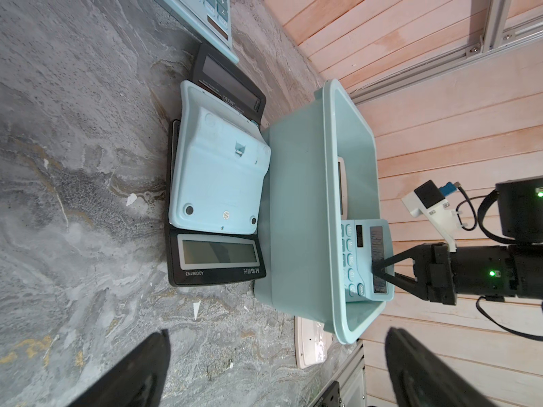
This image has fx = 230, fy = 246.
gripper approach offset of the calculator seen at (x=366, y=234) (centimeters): 24.2
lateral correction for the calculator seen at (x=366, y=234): right
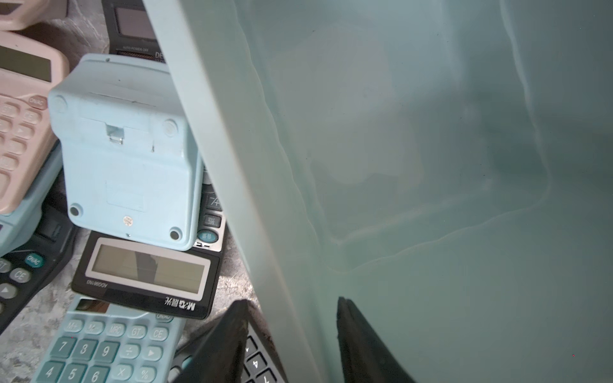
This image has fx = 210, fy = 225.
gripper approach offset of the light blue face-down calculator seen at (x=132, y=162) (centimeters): 10.0
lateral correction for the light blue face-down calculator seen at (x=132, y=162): left
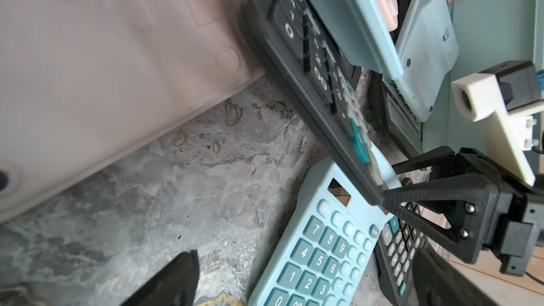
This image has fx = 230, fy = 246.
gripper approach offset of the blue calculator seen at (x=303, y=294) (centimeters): 3.5
